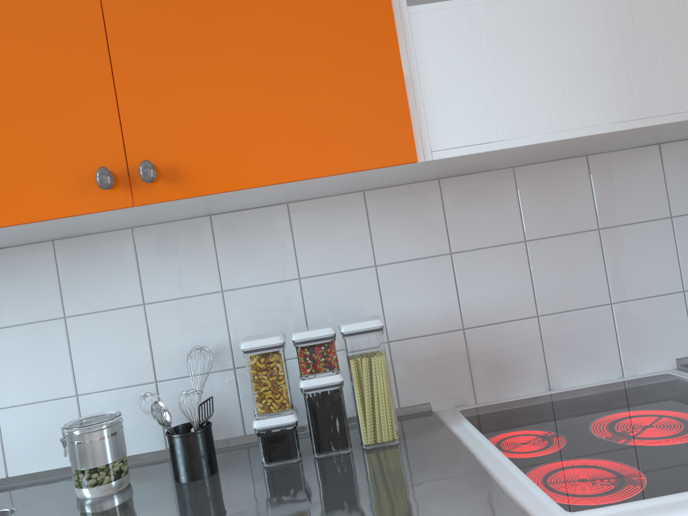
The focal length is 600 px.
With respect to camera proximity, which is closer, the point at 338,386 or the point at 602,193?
the point at 338,386

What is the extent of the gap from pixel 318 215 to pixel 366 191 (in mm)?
129

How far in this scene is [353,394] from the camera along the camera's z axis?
123cm

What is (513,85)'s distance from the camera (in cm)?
111

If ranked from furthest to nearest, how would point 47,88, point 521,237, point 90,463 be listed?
point 521,237, point 90,463, point 47,88

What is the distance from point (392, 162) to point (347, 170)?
8 cm

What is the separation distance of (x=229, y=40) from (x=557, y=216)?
0.89 meters

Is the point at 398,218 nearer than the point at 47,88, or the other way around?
the point at 47,88

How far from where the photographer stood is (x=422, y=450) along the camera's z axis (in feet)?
3.83

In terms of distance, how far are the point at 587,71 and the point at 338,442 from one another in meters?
0.87

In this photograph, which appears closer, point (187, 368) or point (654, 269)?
point (187, 368)

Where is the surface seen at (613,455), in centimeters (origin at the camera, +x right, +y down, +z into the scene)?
(48, 34, 100)

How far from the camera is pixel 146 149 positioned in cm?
106

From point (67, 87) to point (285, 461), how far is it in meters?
0.83

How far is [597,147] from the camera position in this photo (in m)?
1.34

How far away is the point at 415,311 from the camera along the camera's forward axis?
144 centimetres

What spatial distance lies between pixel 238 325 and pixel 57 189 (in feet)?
1.76

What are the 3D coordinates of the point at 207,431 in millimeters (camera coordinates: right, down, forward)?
(-245, 371, 1230)

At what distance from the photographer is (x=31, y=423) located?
4.58ft

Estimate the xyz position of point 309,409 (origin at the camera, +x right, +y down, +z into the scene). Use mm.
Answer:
(-34, 324, 1219)

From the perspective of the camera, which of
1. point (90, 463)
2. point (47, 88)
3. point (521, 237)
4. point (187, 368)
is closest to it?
point (47, 88)

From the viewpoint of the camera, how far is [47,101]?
41.6 inches

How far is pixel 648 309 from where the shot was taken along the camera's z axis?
147 cm
